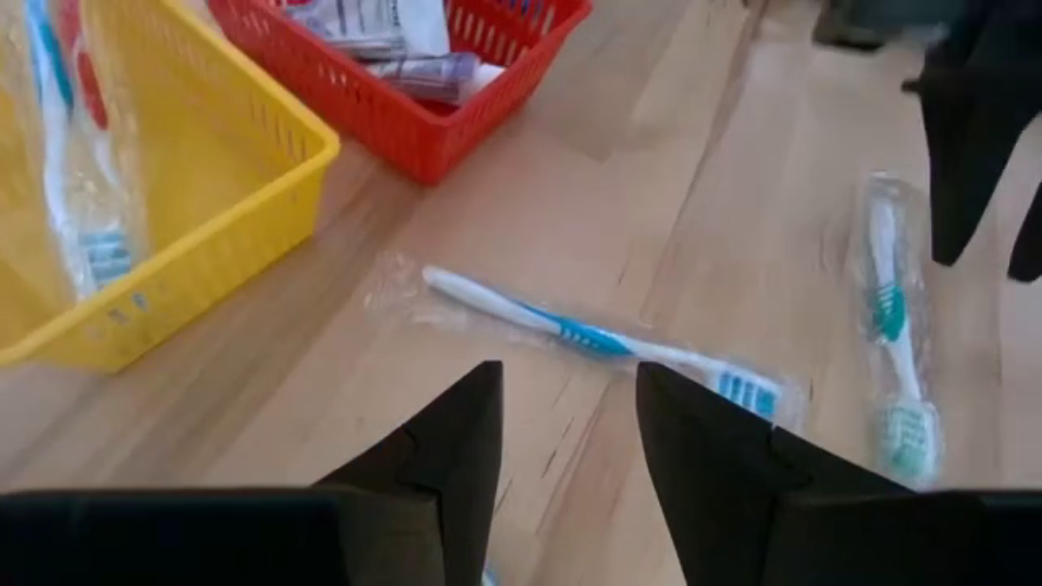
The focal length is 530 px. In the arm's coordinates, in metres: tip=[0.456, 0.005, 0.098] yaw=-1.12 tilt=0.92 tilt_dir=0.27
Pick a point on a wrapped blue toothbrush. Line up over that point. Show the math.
Wrapped blue toothbrush: at (603, 339)
Going straight down, the gripper lands at: (492, 488)
Gap right in the picture ≈ 0.041 m
Gap up in the picture ≈ 0.058 m
Picture right, in the arm's axes = (cos(yaw), sin(yaw)) = (cos(-1.12), sin(-1.12)) = (0.436, -0.900)
Picture up, in the arm's axes = (-sin(yaw), cos(yaw)) = (0.900, 0.436)
Move = gap right × picture right + gap up × picture up = 0.041 × (0.436, -0.900) + 0.058 × (0.900, 0.436) = (0.070, -0.012) m
New position = tip + move = (0.456, 0.005) + (0.070, -0.012) = (0.526, -0.007) m
Length of the move = √(0.070² + (-0.012)²) = 0.071 m
Lined up to begin with (within 0.02 m)? 0.071 ≥ 0.02, so no
